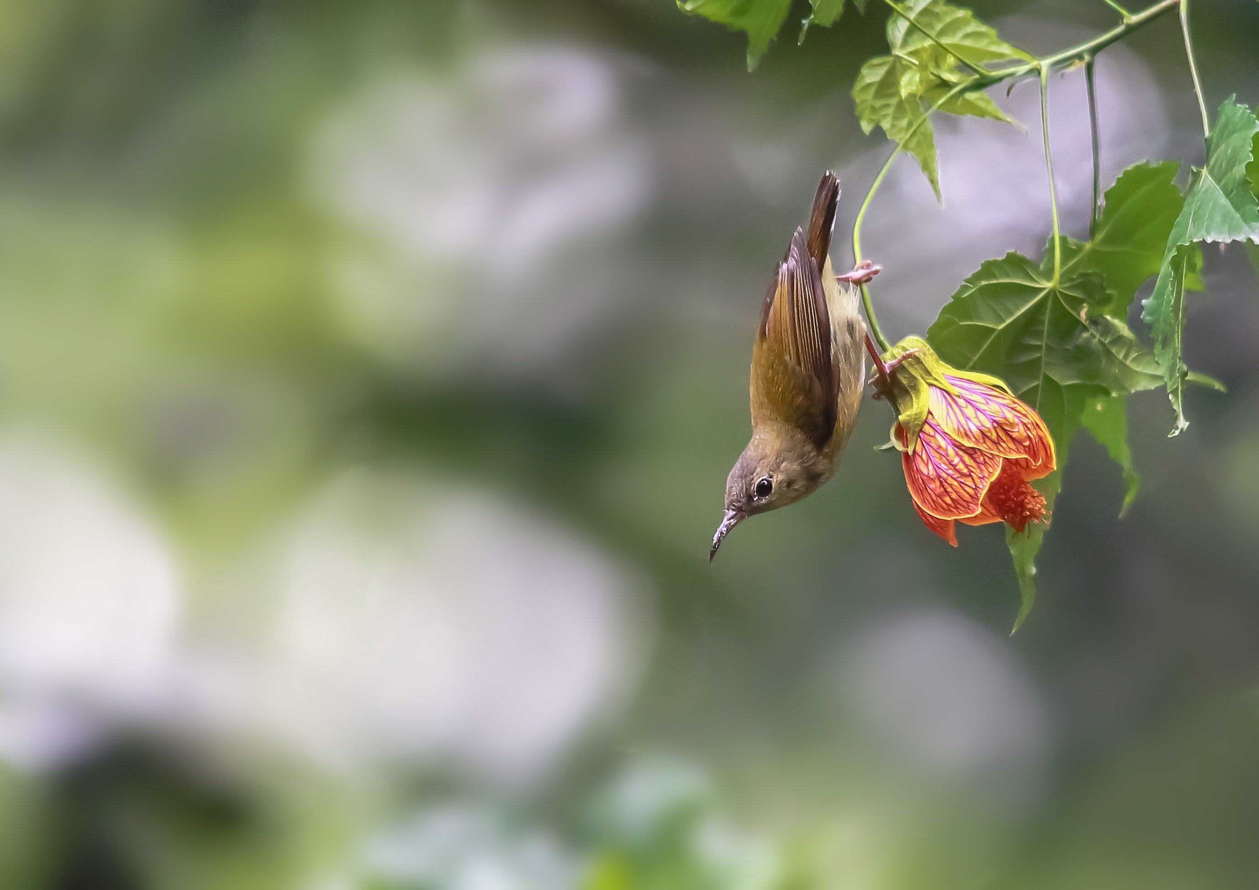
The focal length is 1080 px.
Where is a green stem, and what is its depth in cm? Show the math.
Location: (870, 198)
Endpoints: (875, 341), (953, 87)
Apparent size = sqrt((953 - 875)^2 + (341 - 87)^2) = 266 px
Actual size ≈ 6.0 cm
Distance = focal length * actual size / apparent size = 1080 * 6.0 / 266 = 24.4 cm
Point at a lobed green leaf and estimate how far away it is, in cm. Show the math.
Location: (1044, 355)
Endpoints: (1025, 257), (1025, 616)
Apparent size = 616 - 257 = 359 px
Actual size ≈ 8.7 cm
Distance = focal length * actual size / apparent size = 1080 * 8.7 / 359 = 26.2 cm
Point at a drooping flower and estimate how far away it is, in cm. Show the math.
Location: (963, 443)
Endpoints: (895, 345), (1026, 526)
Apparent size = sqrt((1026 - 895)^2 + (526 - 345)^2) = 223 px
Actual size ≈ 5.0 cm
Distance = focal length * actual size / apparent size = 1080 * 5.0 / 223 = 24.2 cm
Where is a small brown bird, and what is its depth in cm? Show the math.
Location: (799, 372)
Endpoints: (709, 557), (837, 179)
Apparent size = sqrt((837 - 709)^2 + (557 - 179)^2) = 399 px
Actual size ≈ 10.2 cm
Distance = focal length * actual size / apparent size = 1080 * 10.2 / 399 = 27.6 cm
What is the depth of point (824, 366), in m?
0.272
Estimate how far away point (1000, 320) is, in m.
0.261
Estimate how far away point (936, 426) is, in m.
0.240
